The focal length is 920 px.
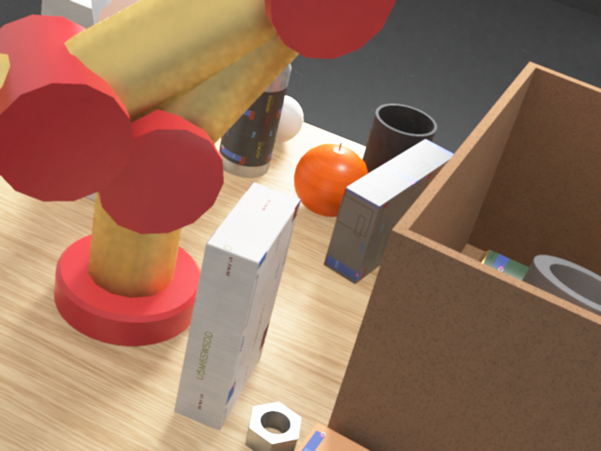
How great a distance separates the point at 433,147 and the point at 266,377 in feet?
1.113

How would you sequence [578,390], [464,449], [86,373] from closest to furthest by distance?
[578,390], [464,449], [86,373]

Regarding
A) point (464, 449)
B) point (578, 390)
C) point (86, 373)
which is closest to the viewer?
point (578, 390)

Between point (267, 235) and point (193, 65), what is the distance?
133 mm

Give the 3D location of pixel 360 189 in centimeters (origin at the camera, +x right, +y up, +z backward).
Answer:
(5.8, 3.5, -88.3)

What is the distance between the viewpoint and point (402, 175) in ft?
3.023

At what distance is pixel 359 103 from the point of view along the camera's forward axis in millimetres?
2748

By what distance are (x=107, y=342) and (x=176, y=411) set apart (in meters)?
0.091

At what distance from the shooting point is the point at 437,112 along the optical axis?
2.812m

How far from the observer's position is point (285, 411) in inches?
28.71

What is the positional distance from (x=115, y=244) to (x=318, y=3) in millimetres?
258

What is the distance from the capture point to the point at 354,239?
89.7cm

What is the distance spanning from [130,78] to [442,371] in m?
0.299

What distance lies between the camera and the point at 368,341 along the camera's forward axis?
2.156 feet

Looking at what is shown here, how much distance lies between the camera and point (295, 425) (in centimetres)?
72.0

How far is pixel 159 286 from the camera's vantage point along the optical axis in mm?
788

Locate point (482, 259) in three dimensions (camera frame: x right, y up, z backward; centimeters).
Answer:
(17.5, -3.3, -88.2)

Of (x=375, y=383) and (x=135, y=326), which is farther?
(x=135, y=326)

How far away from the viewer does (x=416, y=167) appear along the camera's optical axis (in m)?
0.942

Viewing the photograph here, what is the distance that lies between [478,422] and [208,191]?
267 millimetres

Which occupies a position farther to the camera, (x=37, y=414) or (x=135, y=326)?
(x=135, y=326)

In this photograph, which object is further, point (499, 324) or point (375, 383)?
point (375, 383)

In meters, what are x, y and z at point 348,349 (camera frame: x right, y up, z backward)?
(0.043, -0.113, -0.837)
